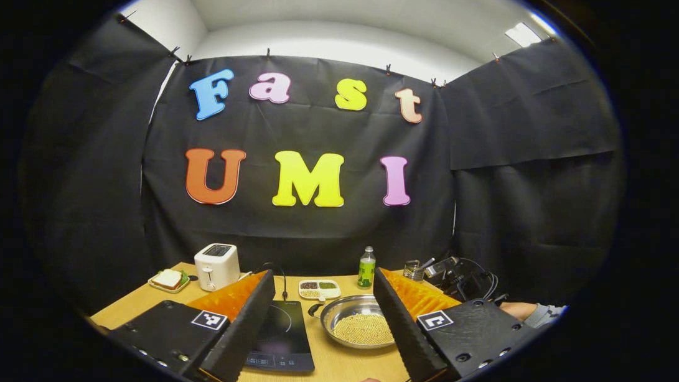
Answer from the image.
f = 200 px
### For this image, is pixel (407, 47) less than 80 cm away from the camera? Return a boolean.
false

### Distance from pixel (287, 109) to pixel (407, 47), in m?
1.368 m

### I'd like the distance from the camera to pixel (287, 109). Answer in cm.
91.7 cm

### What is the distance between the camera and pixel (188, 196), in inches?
28.9 in

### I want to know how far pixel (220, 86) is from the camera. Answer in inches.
31.5 in

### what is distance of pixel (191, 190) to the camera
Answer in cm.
74.3 cm

